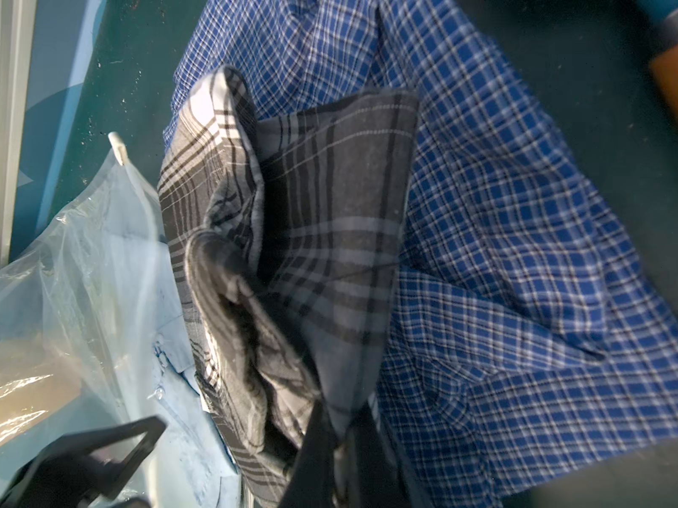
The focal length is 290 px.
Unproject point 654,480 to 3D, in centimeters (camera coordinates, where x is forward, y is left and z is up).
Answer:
(12.4, -12.8, -8.6)

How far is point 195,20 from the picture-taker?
0.213 m

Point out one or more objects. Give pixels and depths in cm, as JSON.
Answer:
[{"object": "blue checked shirt", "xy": [515, 263], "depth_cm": 11.0}, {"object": "plaid shirt", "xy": [317, 219], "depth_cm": 9.7}]

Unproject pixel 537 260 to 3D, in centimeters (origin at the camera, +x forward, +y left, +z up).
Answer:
(10.5, -7.0, -0.2)

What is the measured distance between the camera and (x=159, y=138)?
26.9 cm

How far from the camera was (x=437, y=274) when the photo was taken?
0.130m

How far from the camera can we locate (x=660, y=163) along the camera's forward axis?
10.5cm

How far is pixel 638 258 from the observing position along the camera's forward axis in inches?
4.46

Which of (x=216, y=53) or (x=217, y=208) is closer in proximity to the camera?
(x=217, y=208)

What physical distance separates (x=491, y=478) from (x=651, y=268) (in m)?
0.106

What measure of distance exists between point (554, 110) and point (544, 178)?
0.040m

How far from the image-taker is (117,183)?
32.9 centimetres

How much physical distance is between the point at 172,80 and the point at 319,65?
181mm

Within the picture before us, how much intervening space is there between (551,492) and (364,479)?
0.142 meters

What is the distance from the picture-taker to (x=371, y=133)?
74 millimetres

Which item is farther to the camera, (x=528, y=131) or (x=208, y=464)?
(x=208, y=464)

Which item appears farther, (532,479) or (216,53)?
(216,53)

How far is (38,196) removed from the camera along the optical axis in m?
0.495
